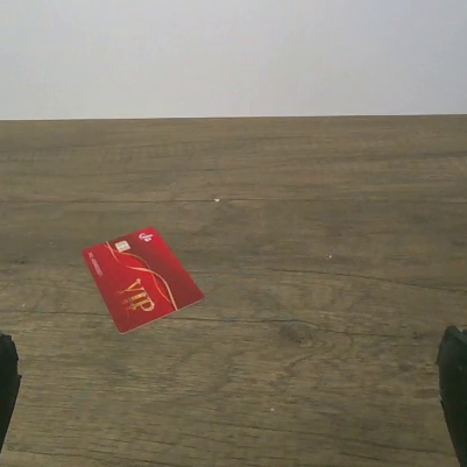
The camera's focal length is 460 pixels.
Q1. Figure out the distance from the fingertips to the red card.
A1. approximately 20.1 centimetres

